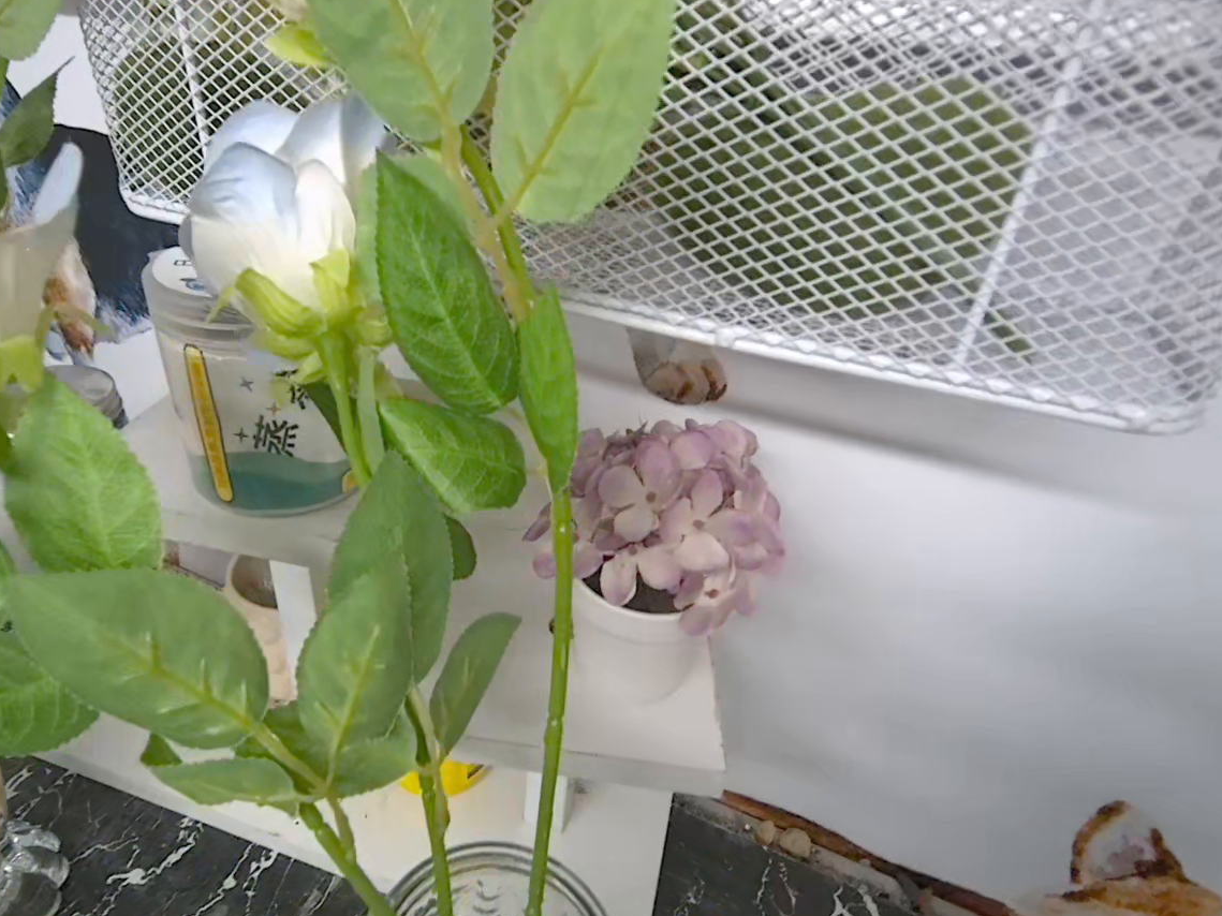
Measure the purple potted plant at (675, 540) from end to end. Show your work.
Real size ≈ 11.3 cm
Edges: (672, 422), (680, 685)
Size in the image = √((680 − 672)² + (685 − 422)²) = 263 px
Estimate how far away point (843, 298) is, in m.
0.210
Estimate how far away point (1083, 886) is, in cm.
41.6
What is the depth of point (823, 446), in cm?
36.3
